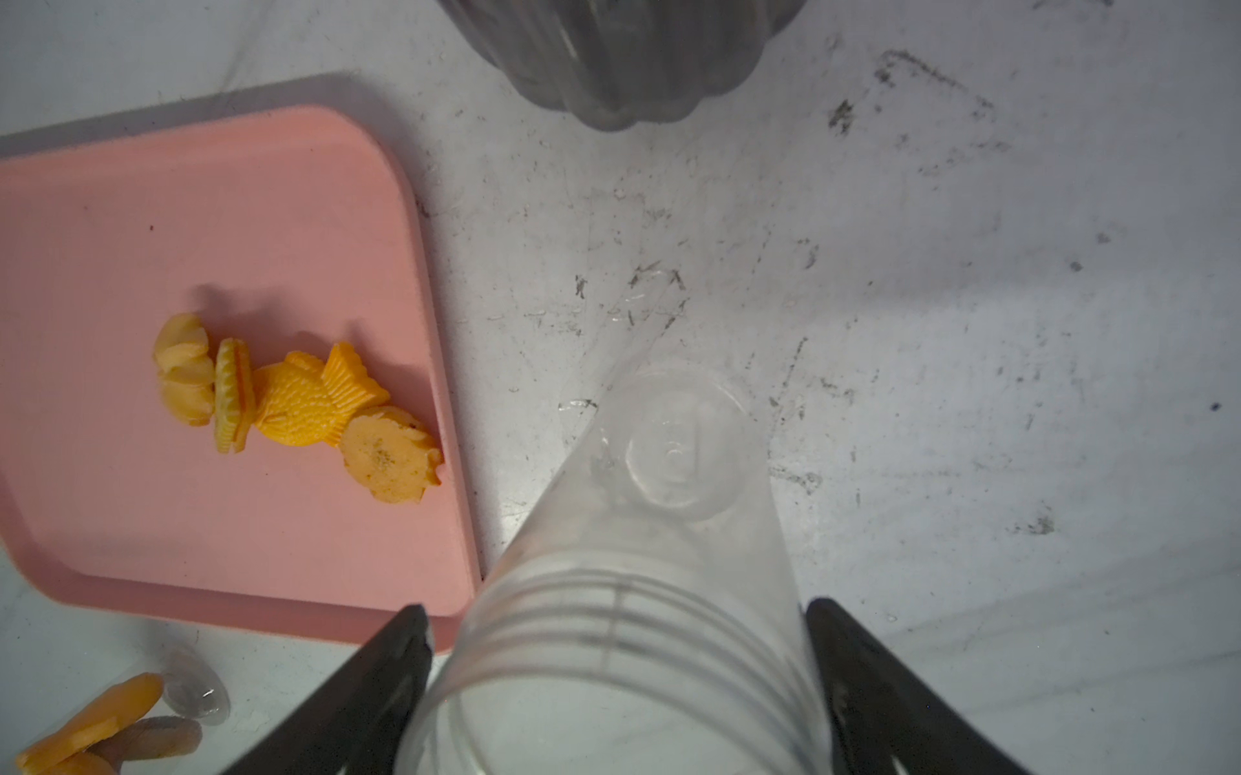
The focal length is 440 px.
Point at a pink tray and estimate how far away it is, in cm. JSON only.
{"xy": [101, 201], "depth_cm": 19.0}
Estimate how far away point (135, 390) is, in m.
0.22
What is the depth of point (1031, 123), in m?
0.12
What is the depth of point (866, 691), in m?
0.07
